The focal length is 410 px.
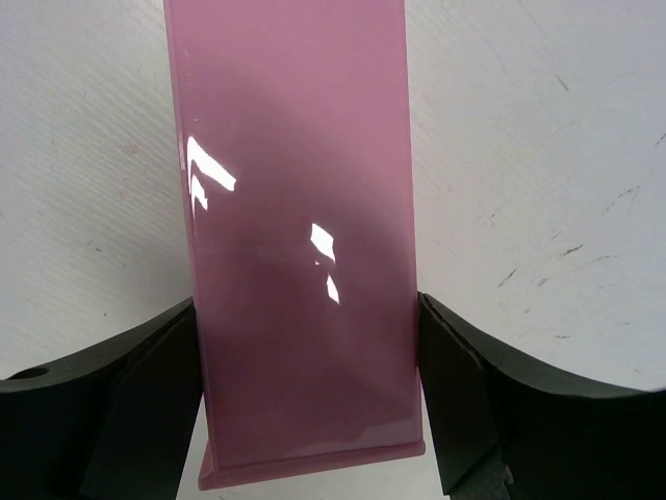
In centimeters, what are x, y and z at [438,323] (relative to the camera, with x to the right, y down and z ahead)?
(3.0, 1.9, 11.6)

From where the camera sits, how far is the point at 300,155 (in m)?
0.120

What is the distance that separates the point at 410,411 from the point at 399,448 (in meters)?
0.013

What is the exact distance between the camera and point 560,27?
0.205 meters

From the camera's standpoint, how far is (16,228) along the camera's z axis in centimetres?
19.2

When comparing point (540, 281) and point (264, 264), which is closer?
point (264, 264)

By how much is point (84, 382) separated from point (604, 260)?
0.282m

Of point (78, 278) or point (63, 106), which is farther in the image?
point (78, 278)

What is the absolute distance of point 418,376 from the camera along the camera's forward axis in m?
0.137

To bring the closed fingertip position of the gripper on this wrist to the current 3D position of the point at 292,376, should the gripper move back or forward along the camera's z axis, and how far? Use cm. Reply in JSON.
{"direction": "back", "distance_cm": 2.2}

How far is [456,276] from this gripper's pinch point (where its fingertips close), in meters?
0.120

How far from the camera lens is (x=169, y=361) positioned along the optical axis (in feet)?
0.341

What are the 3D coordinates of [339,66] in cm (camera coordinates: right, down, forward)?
(0.2, -5.5, 11.8)

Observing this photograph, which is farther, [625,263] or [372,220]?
[625,263]

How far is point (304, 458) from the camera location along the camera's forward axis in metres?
0.132

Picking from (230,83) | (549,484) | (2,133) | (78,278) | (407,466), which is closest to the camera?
(549,484)

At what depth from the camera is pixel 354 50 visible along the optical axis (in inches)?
4.65

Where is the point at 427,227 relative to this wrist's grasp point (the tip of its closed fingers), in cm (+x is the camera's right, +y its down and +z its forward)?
(5.8, -3.2, 7.7)

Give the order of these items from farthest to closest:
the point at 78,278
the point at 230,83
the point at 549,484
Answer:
the point at 78,278
the point at 230,83
the point at 549,484

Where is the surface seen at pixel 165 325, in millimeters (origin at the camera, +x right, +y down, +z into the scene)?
(-44, 18, 107)

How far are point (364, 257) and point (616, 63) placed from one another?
196 mm

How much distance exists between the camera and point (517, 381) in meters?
0.071

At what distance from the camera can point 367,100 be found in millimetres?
121

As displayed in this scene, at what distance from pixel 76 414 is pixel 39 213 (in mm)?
165

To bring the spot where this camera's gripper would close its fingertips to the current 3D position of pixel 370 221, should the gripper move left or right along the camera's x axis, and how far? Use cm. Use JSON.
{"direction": "right", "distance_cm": 1.8}

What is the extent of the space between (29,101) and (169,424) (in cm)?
16.1

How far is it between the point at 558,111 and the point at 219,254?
0.654 feet
